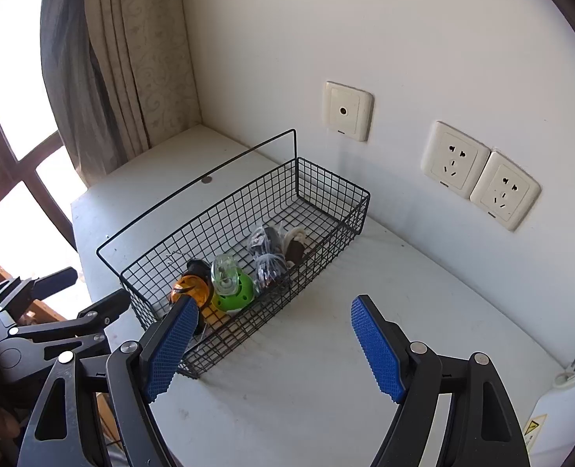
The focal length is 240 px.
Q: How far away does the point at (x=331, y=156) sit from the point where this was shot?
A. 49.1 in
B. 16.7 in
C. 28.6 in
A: B
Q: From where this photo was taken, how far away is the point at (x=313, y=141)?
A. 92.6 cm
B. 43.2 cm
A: B
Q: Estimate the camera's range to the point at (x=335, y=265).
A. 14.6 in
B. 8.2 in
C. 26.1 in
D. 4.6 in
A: A
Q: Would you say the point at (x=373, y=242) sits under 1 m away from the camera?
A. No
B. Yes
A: B
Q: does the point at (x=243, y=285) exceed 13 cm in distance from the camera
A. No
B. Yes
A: B
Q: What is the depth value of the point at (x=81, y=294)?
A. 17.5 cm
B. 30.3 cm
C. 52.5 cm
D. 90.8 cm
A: D
